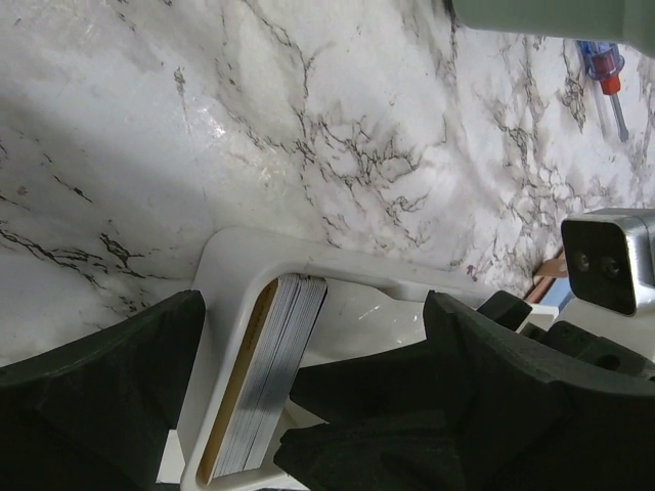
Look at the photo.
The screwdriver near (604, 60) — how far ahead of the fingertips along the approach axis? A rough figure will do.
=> 23cm.
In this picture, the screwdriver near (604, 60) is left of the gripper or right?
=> The screwdriver near (604, 60)? right.
